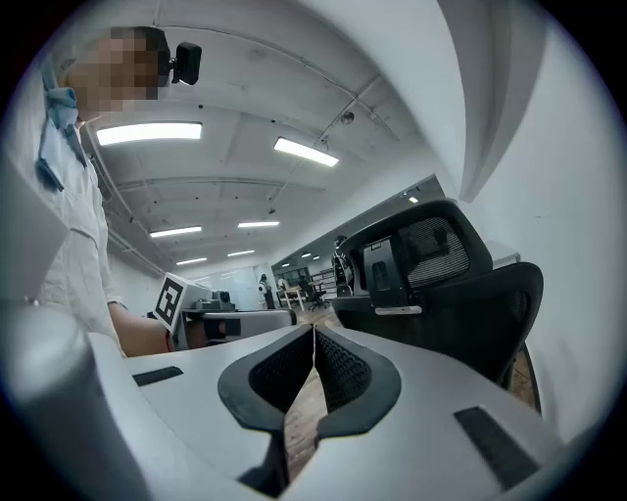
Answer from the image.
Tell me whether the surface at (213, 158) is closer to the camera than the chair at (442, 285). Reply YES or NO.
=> NO
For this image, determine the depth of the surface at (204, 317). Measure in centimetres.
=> 13.3 cm
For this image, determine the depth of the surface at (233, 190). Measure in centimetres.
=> 339.8 cm
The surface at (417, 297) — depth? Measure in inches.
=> 8.1 in
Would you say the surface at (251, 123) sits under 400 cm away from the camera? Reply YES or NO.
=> YES
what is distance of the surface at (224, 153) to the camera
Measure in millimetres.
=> 2234 mm
